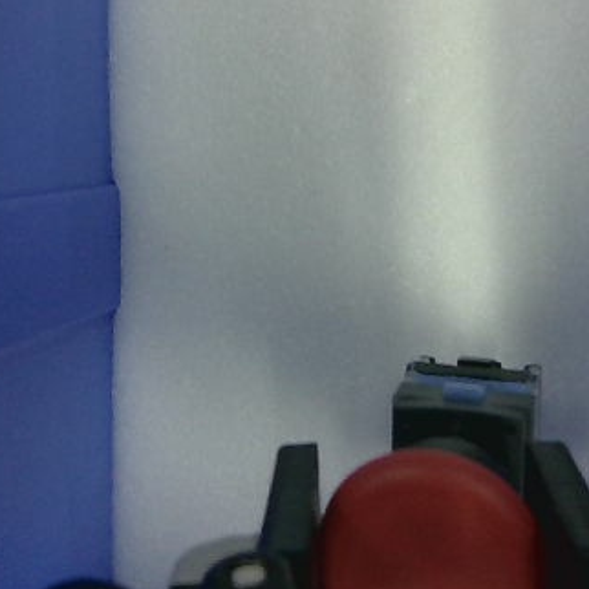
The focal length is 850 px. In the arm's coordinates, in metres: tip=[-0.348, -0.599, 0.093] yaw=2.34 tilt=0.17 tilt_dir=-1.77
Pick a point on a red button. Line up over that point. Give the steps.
Red button: pixel (430, 538)
Spot straight below the gripper: (421, 492)
Offset right in the picture ≈ 0.002 m
Offset up in the picture ≈ 0.001 m
Picture right, in the arm's axes = (cos(yaw), sin(yaw)) = (cos(2.34), sin(2.34)) = (-0.696, 0.718)
Picture up, in the arm's axes = (-sin(yaw), cos(yaw)) = (-0.718, -0.696)
Move = offset right × picture right + offset up × picture up = 0.002 × (-0.696, 0.718) + 0.001 × (-0.718, -0.696) = (-0.002, 0.001) m
Goal = tip + move = (-0.348, -0.599) + (-0.002, 0.001) = (-0.350, -0.598) m
Length of the move = √((-0.002)² + 0.001²) = 0.002 m
Already lined up (within 0.02 m)? 0.002 < 0.02, so yes
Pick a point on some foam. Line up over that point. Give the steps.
Foam: pixel (450, 4)
Spot straight below the gripper: (421, 492)
Offset right in the picture ≈ 0.007 m
Offset up in the picture ≈ 0.105 m
Picture right, in the arm's axes = (cos(yaw), sin(yaw)) = (cos(2.34), sin(2.34)) = (-0.696, 0.718)
Picture up, in the arm's axes = (-sin(yaw), cos(yaw)) = (-0.718, -0.696)
Move = offset right × picture right + offset up × picture up = 0.007 × (-0.696, 0.718) + 0.105 × (-0.718, -0.696) = (-0.080, -0.068) m
Goal = tip + move = (-0.348, -0.599) + (-0.080, -0.068) = (-0.428, -0.667) m
Length of the move = √((-0.080)² + (-0.068)²) = 0.105 m
Already lined up (within 0.02 m)? 0.105 ≥ 0.02, so no
